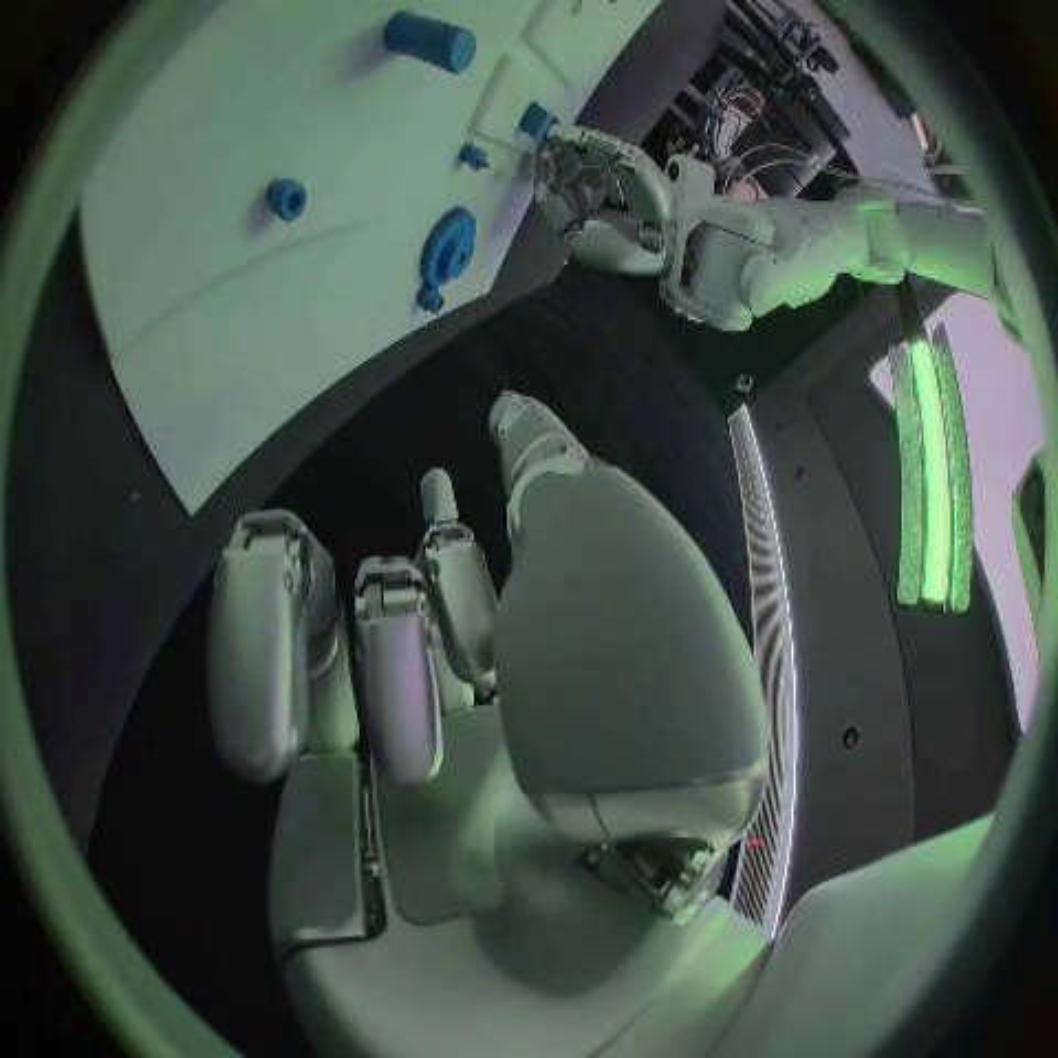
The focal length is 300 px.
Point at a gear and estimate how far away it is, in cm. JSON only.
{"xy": [450, 245], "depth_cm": 20.0}
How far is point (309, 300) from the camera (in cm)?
12.9
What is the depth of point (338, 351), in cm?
18.5
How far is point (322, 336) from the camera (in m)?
0.159
